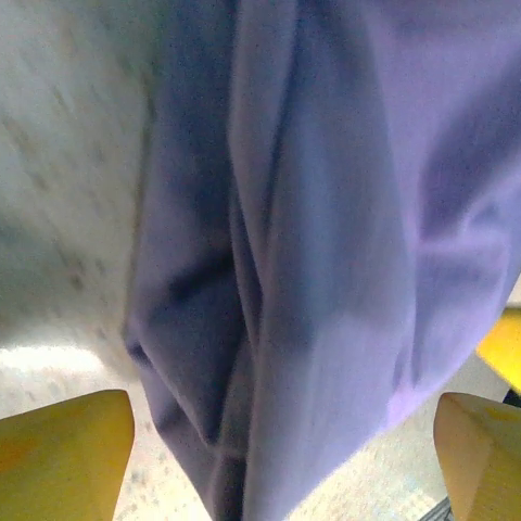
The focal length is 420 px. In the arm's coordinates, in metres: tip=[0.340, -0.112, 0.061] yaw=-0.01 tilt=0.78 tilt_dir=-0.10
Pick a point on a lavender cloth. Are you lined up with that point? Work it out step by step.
Lavender cloth: at (359, 154)
Spot straight below the gripper: (282, 415)
Error right in the image ≈ 0.040 m
Error up in the image ≈ 0.047 m
Image right, in the arm's axes = (cos(yaw), sin(yaw)) = (cos(-0.01), sin(-0.01)) = (1.000, -0.010)
Image up, in the arm's axes = (-sin(yaw), cos(yaw)) = (0.010, 1.000)
Move = error right · image right + error up · image up = 0.040 · (1.000, -0.010) + 0.047 · (0.010, 1.000) = (0.040, 0.047) m
New position = tip + move = (0.340, -0.112) + (0.040, 0.047) = (0.380, -0.065) m
Distance to move = √(0.040² + 0.047²) = 0.062 m
Lined up (within 0.02 m)? 0.062 ≥ 0.02, so no
